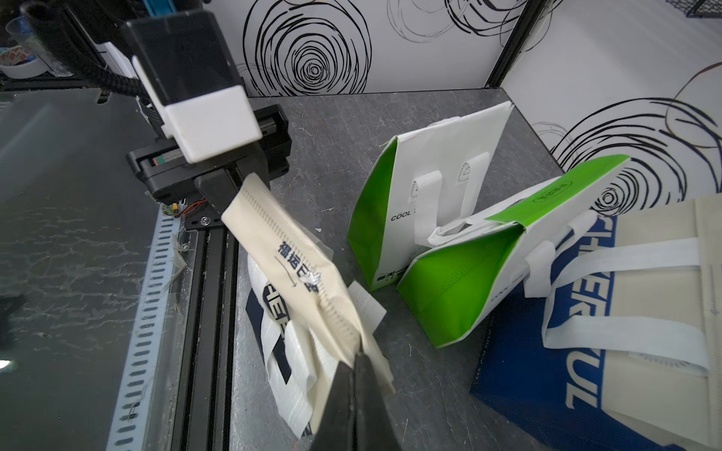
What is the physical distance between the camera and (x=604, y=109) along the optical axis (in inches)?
20.72

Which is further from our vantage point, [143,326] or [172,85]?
[143,326]

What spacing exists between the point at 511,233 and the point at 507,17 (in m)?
0.717

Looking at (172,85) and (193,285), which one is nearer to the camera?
(172,85)

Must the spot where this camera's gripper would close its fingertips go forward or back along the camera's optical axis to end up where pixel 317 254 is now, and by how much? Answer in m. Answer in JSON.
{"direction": "forward", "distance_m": 0.026}

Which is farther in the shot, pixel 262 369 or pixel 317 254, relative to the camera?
pixel 262 369

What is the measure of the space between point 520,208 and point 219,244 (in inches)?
16.56

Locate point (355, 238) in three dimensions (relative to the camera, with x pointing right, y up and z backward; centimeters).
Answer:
(0.2, -2.0, -40.6)

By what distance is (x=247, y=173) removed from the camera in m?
0.169

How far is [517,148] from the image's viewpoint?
1.987 feet

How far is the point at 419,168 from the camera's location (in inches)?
8.59

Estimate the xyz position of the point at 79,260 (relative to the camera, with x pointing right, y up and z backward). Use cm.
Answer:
(-42.0, -5.2, -38.6)

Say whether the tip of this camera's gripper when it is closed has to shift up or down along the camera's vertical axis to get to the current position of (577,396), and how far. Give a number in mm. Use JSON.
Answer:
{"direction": "down", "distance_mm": 76}

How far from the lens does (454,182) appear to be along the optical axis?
24.7 cm

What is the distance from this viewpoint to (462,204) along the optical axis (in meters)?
0.274

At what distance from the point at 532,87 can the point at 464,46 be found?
0.206m

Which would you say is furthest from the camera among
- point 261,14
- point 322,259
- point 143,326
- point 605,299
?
point 261,14

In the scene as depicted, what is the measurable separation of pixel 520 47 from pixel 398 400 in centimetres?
84.7

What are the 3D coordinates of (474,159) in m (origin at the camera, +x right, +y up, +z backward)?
(0.114, 0.057, -0.238)

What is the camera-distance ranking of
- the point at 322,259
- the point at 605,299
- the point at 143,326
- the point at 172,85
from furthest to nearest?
the point at 143,326
the point at 605,299
the point at 322,259
the point at 172,85

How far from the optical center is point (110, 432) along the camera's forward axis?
29.5 cm

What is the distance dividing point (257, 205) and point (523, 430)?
425 mm

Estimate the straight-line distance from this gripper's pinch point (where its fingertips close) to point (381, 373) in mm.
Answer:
13

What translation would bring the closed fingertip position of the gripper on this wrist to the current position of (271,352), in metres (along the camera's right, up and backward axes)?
(-0.061, -0.037, -0.090)

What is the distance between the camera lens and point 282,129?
0.623 ft

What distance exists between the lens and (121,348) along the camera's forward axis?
335 mm

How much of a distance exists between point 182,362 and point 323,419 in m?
0.369
